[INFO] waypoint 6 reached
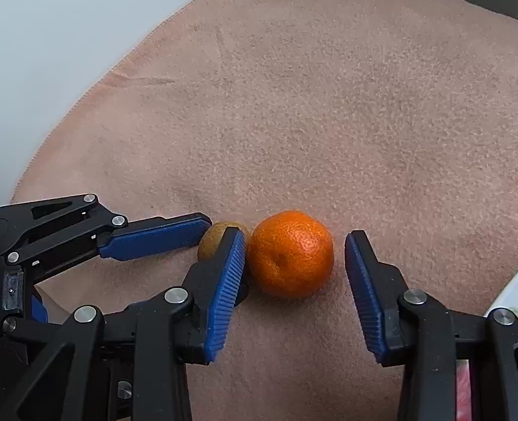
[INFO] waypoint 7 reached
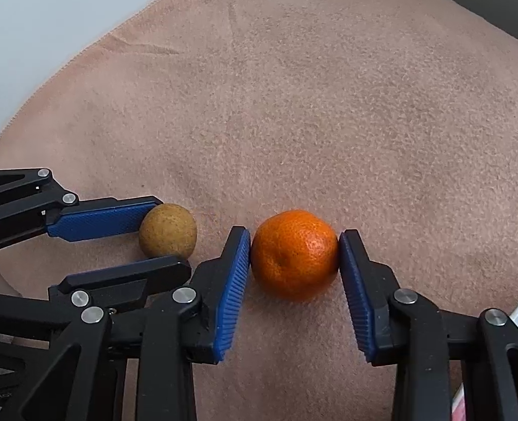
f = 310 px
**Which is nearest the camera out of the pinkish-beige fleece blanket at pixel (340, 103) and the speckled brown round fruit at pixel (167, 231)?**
the speckled brown round fruit

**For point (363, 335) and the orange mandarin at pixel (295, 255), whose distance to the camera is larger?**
the orange mandarin at pixel (295, 255)

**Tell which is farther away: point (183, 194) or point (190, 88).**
point (190, 88)

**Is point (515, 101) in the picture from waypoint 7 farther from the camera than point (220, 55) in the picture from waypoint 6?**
no

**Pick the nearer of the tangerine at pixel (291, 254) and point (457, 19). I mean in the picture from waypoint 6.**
the tangerine at pixel (291, 254)

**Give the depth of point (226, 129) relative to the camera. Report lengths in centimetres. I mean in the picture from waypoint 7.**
16.8 centimetres

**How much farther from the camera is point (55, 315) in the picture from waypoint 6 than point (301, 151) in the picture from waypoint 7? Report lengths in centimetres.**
3.2 centimetres

